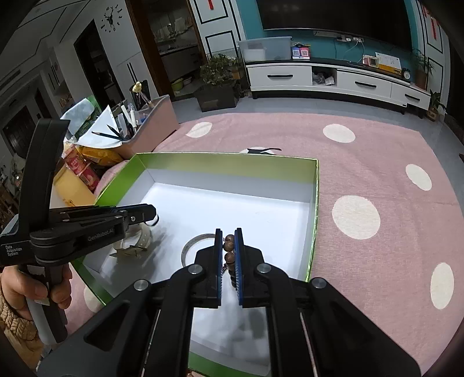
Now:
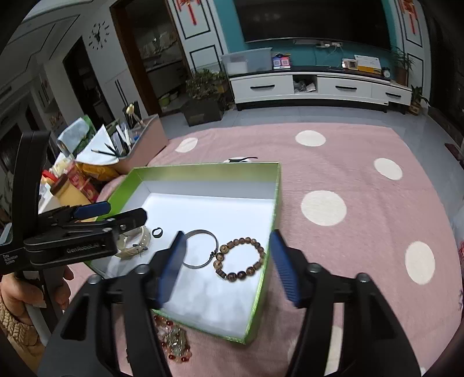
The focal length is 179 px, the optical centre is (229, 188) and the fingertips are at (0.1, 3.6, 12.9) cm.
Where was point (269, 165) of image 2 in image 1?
[304, 162]
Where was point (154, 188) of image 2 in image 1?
[159, 177]
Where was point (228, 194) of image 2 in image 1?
[247, 191]
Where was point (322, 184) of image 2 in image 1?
[355, 188]
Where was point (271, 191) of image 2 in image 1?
[304, 194]
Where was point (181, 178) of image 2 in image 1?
[193, 169]
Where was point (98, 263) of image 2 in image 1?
[91, 263]
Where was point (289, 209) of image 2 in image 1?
[320, 216]
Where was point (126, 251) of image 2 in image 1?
[122, 252]
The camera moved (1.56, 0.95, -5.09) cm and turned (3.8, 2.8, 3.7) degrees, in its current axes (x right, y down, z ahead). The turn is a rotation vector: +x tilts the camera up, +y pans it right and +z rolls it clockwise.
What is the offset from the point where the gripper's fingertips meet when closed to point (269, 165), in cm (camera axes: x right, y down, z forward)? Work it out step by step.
In image 1: (304, 162)
Lens distortion: too large to triangulate
Depth by eye ≈ 22.8 cm
Right of the camera = (x - centre x) * depth / focal length = (269 - 229) * 22.8 / 179 = 5.1 cm
Down from the camera = (y - centre y) * depth / focal length = (165 - 188) * 22.8 / 179 = -2.9 cm
From the fingertips = (right, down, depth) - fingertips = (5.1, -2.9, 22.8) - (0.1, 3.6, 12.9) = (5.0, -6.5, 9.9) cm
Is that point where the fingertips would close? no
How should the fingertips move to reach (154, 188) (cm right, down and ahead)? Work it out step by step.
In image 1: (159, 177)
Lens distortion: small
With the camera's turn undone = (159, 177) rotated by (-3.8, -2.8, -3.7) degrees = (149, 194)
Parallax in y = 194 - 188 = 6 px, too small to triangulate
Depth by eye ≈ 34.4 cm
Right of the camera ≈ -15.4 cm
Down from the camera ≈ 0.0 cm
From the fingertips = (right, down, depth) - fingertips = (-15.4, 0.0, 34.4) - (0.1, 3.6, 12.9) = (-15.5, -3.6, 21.5) cm
Is that point where the fingertips would close? no
